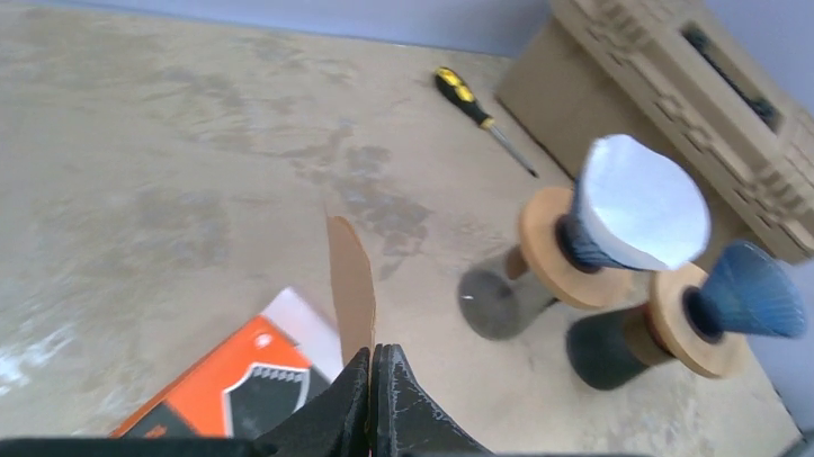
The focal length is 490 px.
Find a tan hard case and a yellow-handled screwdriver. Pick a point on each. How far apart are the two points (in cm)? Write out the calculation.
Tan hard case: pixel (710, 101), depth ~ 54.4 cm
Yellow-handled screwdriver: pixel (480, 110), depth ~ 66.4 cm
Difference across the image ~ 24.7 cm
Depth difference = 66.4 - 54.4 = 12.0 cm
Straight-line distance = sqrt(difference across the image**2 + depth difference**2) = sqrt(24.7**2 + 12.0**2) = 27.5 cm
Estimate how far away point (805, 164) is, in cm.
55.9
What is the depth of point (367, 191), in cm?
53.5
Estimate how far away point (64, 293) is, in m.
0.36
